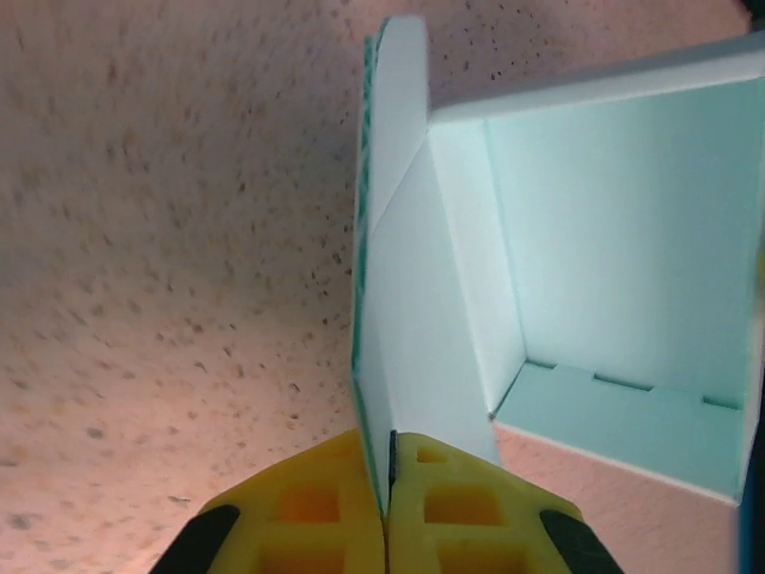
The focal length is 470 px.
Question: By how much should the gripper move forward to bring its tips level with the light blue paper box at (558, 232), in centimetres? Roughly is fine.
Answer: 12 cm

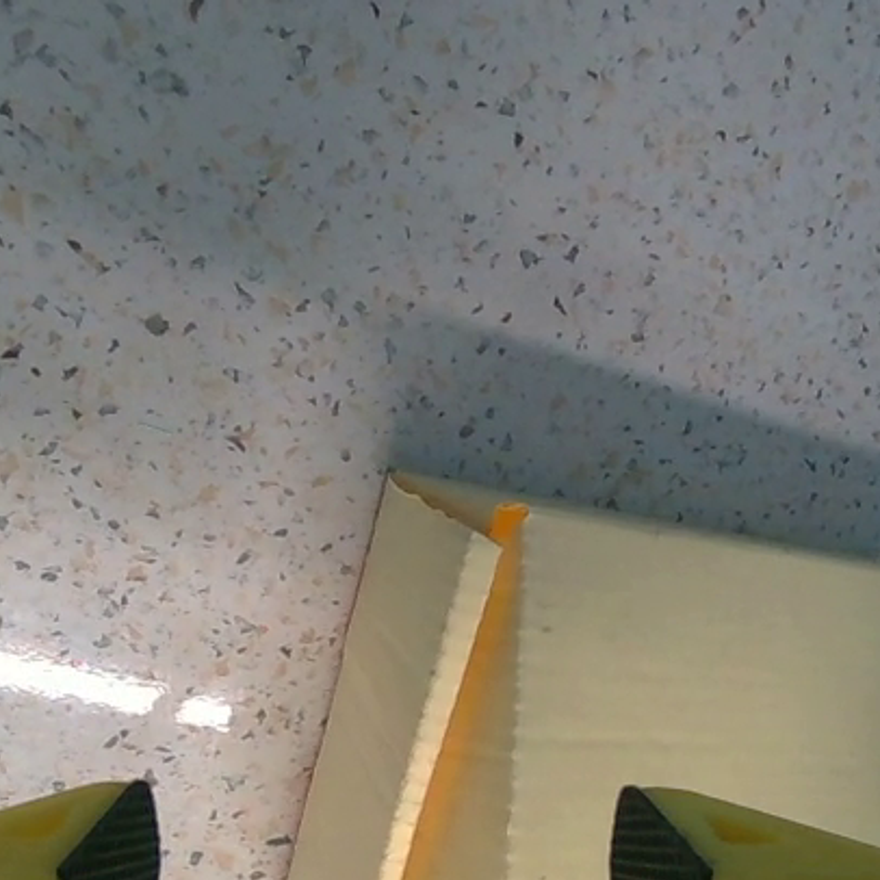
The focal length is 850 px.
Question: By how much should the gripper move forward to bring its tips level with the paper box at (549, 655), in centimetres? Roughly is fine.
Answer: 4 cm

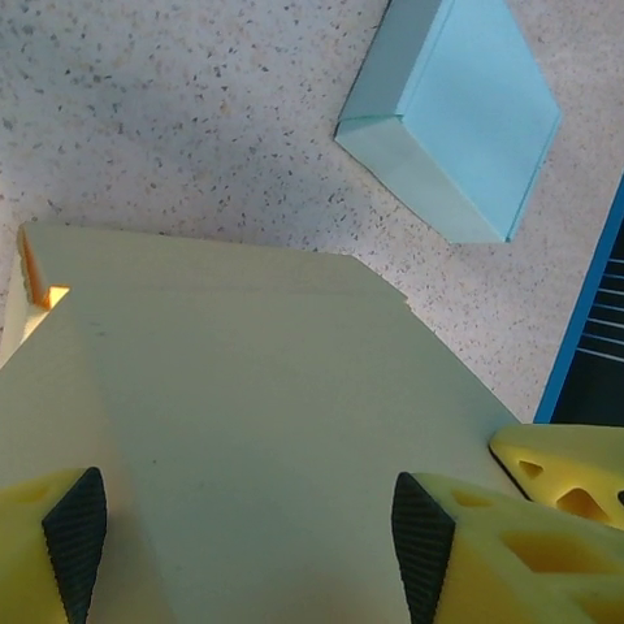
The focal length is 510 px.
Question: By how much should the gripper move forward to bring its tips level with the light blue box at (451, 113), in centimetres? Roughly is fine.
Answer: 23 cm

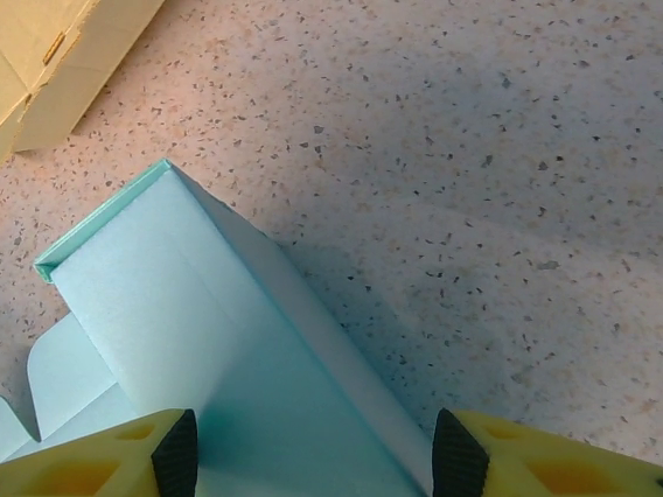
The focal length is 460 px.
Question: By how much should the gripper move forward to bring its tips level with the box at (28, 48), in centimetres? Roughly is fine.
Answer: 20 cm

